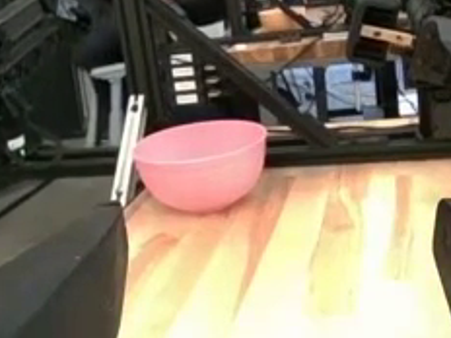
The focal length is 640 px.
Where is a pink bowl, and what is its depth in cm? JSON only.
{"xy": [210, 164], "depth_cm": 62.9}
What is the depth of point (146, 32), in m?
0.777
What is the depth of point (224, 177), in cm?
64.3
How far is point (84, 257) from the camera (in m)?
0.083
